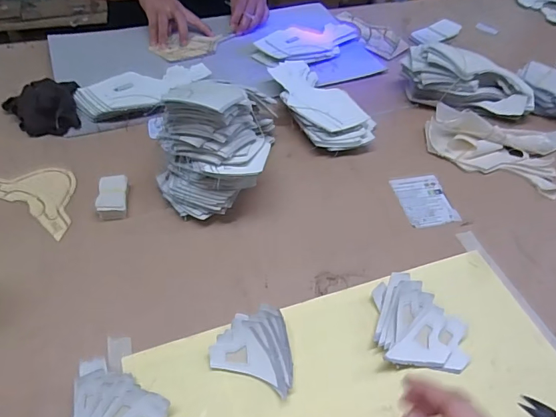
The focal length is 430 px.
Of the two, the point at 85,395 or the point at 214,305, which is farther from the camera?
the point at 214,305

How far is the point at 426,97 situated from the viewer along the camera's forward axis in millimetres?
706

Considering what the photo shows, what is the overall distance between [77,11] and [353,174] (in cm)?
183.1

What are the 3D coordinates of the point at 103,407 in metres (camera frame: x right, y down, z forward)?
(-0.156, 0.178, 0.385)

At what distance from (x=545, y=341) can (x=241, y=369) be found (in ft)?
1.093

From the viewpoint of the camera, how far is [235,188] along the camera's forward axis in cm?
51.6

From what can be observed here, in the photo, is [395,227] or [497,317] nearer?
[497,317]

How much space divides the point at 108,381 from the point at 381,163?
0.453 metres

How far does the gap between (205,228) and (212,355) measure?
0.168m

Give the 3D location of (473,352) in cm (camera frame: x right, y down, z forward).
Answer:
(20.9, 15.4, 45.7)

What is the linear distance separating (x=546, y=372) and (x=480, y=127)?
1.159ft

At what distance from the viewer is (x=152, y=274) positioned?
508 mm

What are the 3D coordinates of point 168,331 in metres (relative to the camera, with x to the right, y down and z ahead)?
(-0.119, 0.134, 0.466)

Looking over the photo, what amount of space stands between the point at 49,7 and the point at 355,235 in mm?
1968

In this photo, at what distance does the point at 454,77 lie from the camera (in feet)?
2.215

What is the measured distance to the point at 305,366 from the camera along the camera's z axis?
17.34 inches

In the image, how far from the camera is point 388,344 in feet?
1.470

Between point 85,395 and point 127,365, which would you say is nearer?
point 85,395

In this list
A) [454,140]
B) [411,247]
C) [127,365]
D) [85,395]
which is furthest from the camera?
[454,140]

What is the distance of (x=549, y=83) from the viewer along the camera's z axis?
71.5 cm

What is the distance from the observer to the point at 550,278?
52.7 centimetres

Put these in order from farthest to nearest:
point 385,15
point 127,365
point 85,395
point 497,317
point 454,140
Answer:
point 385,15 > point 454,140 > point 497,317 > point 127,365 > point 85,395

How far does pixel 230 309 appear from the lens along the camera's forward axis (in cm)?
47.9
